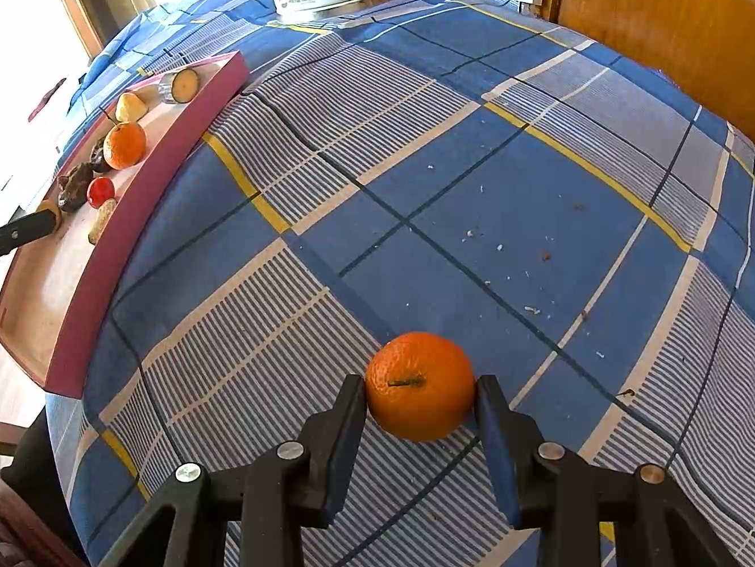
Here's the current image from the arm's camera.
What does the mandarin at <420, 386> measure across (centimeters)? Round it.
About 4 centimeters

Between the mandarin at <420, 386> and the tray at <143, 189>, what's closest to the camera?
The mandarin

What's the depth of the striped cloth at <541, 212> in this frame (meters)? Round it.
About 0.18 meters

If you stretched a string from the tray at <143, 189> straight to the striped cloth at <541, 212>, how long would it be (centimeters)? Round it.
About 25 centimeters

